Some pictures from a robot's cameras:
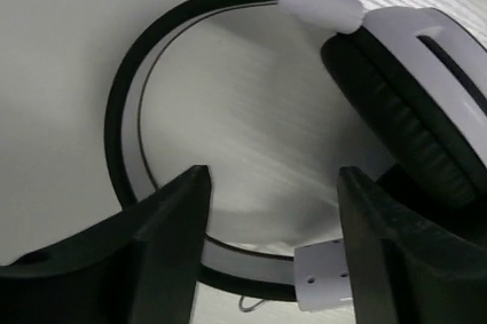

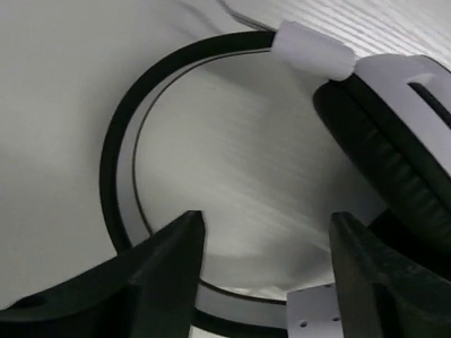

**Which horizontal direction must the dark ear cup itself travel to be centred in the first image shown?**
left

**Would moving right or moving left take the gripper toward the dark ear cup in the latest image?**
right

